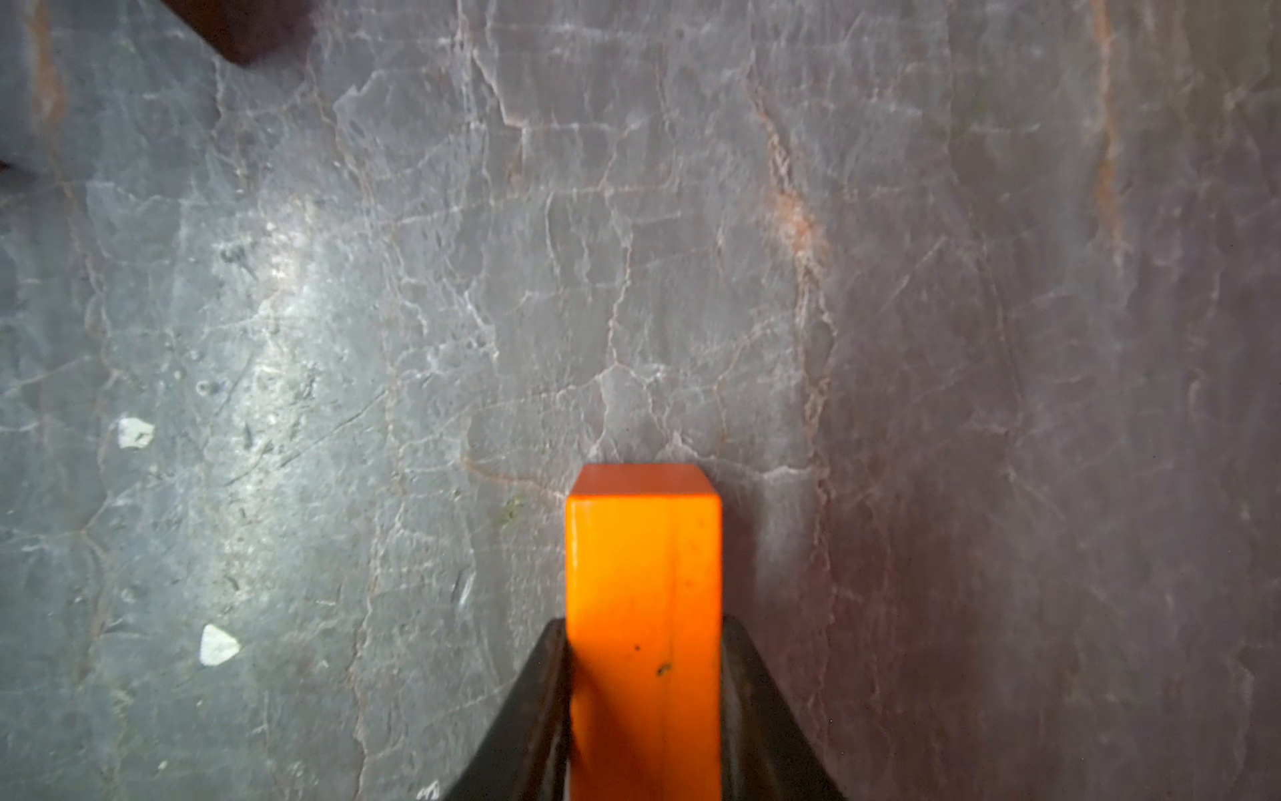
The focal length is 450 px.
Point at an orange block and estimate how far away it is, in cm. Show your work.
Position in the image: (642, 512)
Endpoints: (567, 633), (720, 632)
Size in the image = sqrt((720 - 567)^2 + (633 - 632)^2) = 153 px
Actual size: about 2.9 cm
Distance = focal length * actual size / size in the image = 450 * 2.9 / 153 = 8.5 cm
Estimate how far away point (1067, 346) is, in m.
0.13
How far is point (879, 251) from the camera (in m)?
0.12
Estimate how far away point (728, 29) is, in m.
0.12
